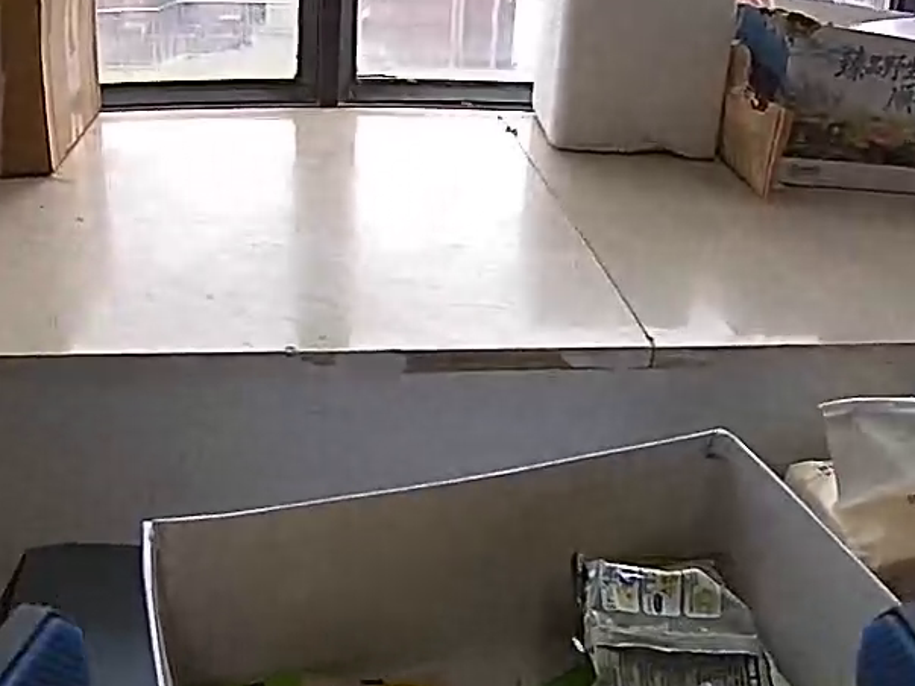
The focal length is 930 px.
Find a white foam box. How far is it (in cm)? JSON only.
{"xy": [630, 53], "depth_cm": 81.2}
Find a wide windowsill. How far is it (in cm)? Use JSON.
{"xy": [316, 231], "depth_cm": 64.1}
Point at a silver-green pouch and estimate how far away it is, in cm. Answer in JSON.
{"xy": [665, 639], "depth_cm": 36.3}
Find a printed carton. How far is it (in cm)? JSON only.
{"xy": [903, 100], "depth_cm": 79.6}
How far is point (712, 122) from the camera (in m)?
0.85
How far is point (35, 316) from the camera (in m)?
0.50
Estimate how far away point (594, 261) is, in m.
0.63
